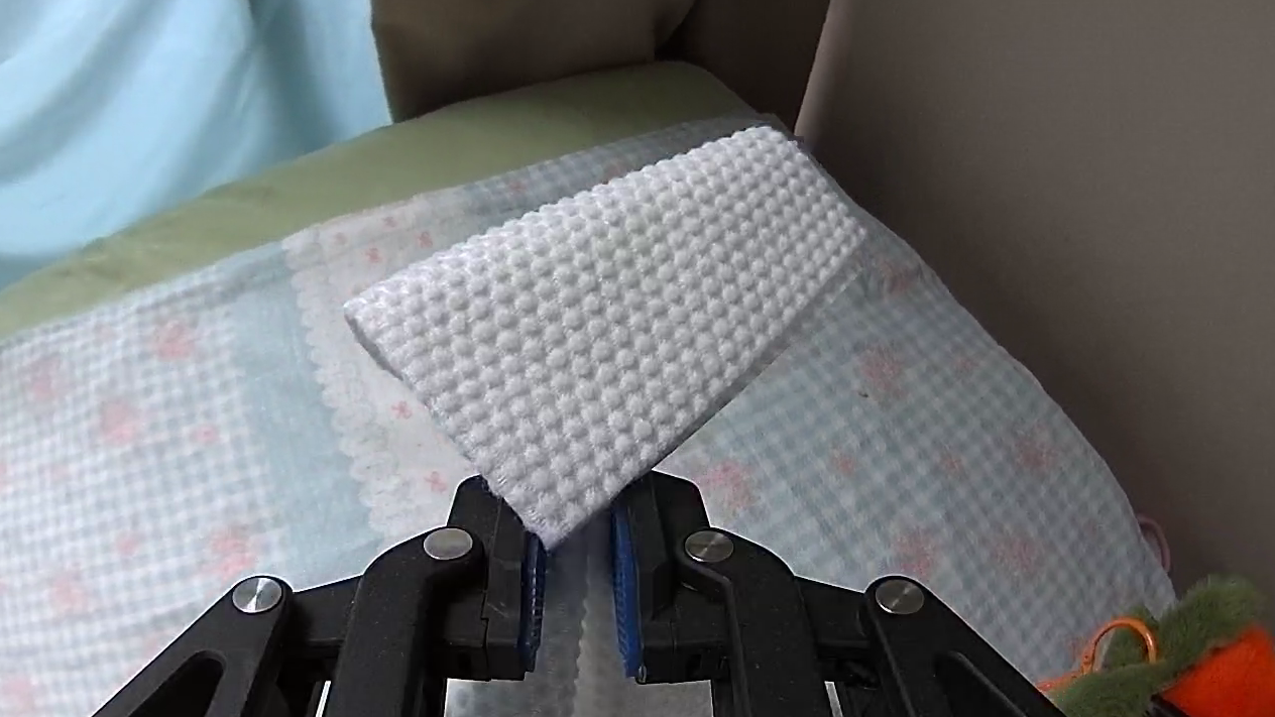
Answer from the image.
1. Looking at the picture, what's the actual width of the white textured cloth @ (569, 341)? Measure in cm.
4.7 centimetres
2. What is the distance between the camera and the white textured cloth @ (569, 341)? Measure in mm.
100 millimetres
